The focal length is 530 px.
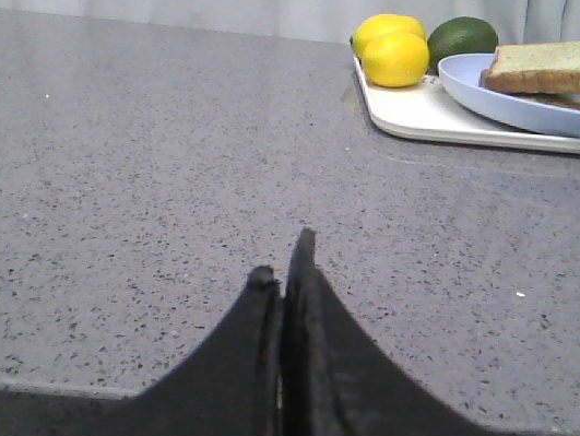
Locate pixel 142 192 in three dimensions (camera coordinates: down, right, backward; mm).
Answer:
(-15, -87, -318)

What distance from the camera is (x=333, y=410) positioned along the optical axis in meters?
0.070

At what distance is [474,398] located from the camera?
203 millimetres

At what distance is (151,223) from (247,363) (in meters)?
0.221

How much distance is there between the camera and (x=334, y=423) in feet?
0.223

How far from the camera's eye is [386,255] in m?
0.281

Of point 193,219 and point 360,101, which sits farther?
point 360,101

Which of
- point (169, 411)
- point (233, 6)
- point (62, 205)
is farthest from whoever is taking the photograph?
point (233, 6)

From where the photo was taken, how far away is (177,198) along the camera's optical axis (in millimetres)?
315

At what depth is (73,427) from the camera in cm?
19.4

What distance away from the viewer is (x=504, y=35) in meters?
0.738

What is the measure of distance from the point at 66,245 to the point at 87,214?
30 mm

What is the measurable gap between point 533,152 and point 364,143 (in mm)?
140

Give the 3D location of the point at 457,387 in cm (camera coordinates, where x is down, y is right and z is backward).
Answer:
(6.3, 6.3, -20.6)

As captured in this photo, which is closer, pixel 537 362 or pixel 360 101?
pixel 537 362

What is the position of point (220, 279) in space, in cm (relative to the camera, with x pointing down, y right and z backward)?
(2.8, -3.3, -25.2)

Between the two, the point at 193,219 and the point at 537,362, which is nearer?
the point at 537,362

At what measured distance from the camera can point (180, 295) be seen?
23.9 cm

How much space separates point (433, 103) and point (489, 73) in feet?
0.246

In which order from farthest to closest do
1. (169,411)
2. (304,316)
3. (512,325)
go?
(512,325)
(304,316)
(169,411)

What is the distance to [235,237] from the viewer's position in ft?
0.932

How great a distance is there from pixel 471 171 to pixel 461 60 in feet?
0.768

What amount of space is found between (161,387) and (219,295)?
17.1cm
